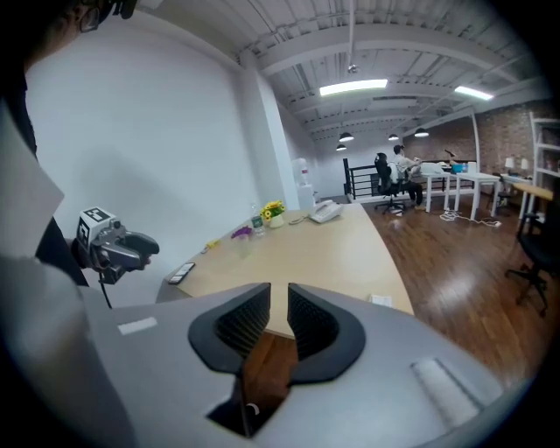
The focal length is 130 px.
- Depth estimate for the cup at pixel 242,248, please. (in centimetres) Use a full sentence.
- Relative to the camera, the cup at pixel 242,248 sits at a depth of 63.3 cm.
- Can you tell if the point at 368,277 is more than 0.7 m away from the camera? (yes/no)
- no
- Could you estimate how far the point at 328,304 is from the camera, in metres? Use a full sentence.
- The camera is separated from the point at 328,304 by 0.071 m.
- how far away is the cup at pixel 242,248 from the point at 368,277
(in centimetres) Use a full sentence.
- Taking depth into account, the point at 368,277 and the cup at pixel 242,248 are 54.2 cm apart.
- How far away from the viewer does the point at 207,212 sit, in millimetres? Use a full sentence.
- Relative to the camera, the point at 207,212 sits at a depth of 890 mm.
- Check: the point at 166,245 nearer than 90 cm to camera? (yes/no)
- yes
